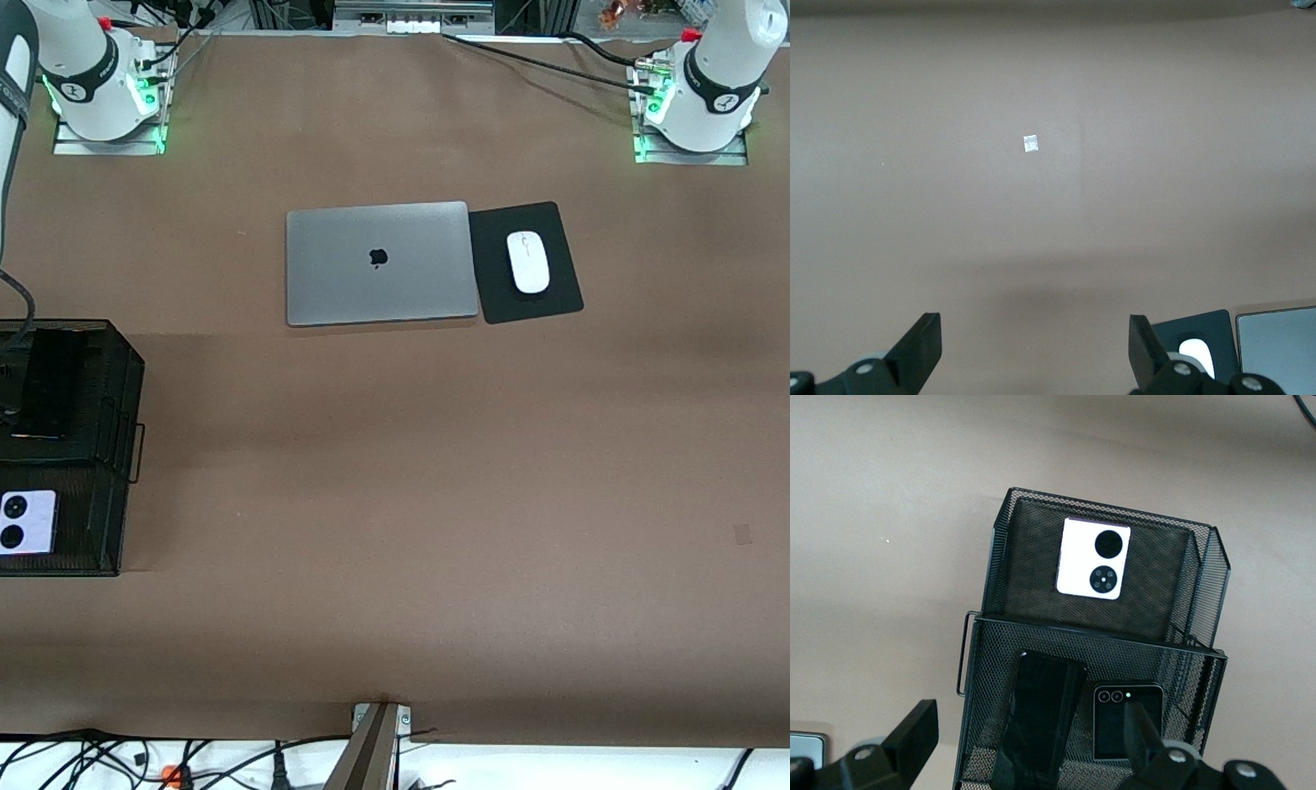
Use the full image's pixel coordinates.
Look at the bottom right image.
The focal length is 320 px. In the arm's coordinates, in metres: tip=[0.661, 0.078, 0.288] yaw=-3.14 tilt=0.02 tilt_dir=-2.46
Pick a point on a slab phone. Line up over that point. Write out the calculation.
Slab phone: at (1041, 715)
Where the gripper would land: (1042, 614)
Gap right in the picture: about 0.000 m
Gap up in the picture: about -0.082 m
Picture right, in the arm's axes = (cos(yaw), sin(yaw)) = (cos(-3.14), sin(-3.14)) = (-1.000, -0.002)
Picture up, in the arm's axes = (-sin(yaw), cos(yaw)) = (0.002, -1.000)
Move = gap right * picture right + gap up * picture up = 0.000 * (-1.000, -0.002) + (-0.082) * (0.002, -1.000) = (0.000, 0.082) m
Target = tip + move = (0.661, 0.078) + (0.000, 0.082) = (0.661, 0.160) m
Distance to move = sqrt(0.000^2 + 0.082^2) = 0.082 m
Lined up already (within 0.02 m)? 0.082 >= 0.02, so no
